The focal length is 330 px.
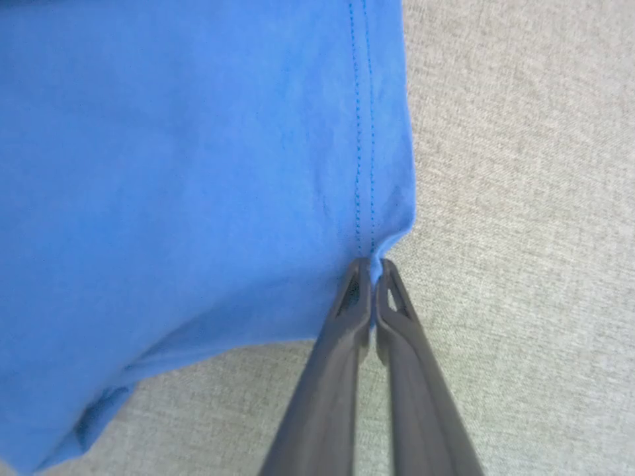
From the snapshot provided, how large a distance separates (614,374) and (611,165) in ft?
0.266

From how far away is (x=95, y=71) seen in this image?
0.104 metres

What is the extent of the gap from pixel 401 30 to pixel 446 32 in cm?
2.3

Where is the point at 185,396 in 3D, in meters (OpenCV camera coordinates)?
(-0.041, 0.050, 0.108)

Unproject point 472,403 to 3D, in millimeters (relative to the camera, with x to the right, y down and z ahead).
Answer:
(54, 58, 107)

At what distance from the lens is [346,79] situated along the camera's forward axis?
107 mm

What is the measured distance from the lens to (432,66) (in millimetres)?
115

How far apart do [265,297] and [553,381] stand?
10.7 cm

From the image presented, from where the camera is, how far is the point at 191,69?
104 millimetres

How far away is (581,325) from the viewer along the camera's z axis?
10.8cm

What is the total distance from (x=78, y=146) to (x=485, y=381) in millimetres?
151

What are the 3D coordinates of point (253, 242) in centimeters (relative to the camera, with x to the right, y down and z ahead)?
(-1.9, 0.1, 10.4)

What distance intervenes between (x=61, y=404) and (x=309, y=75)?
0.126 metres

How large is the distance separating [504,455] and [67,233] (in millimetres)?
160

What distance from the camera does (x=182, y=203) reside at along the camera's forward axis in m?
0.104

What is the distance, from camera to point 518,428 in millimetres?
107

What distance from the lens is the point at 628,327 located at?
0.109 metres

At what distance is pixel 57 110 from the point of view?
104 millimetres
